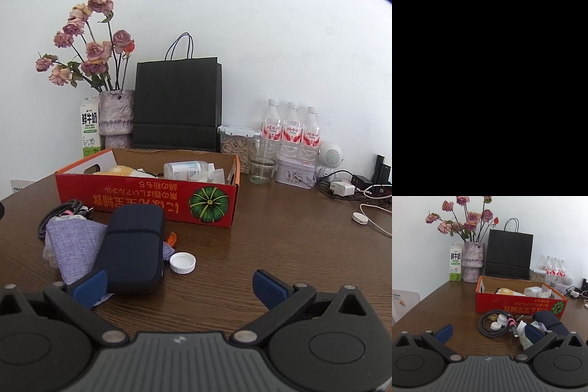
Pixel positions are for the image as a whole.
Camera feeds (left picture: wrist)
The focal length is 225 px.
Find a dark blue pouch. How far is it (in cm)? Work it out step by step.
Position in the image: (132, 245)
Endpoints: (100, 249), (162, 249)
Size in pixels = 162 - 100 = 62 px
Actual size ~ 6.6 cm
Distance = focal length * actual size / size in pixels = 225 * 6.6 / 62 = 24.0 cm
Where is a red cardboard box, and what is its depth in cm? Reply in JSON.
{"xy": [146, 196], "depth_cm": 34.5}
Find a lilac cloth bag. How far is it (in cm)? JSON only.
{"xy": [74, 245], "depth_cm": 20.6}
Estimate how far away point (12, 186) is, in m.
1.11
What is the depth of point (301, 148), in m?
0.57
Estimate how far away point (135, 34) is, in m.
0.58
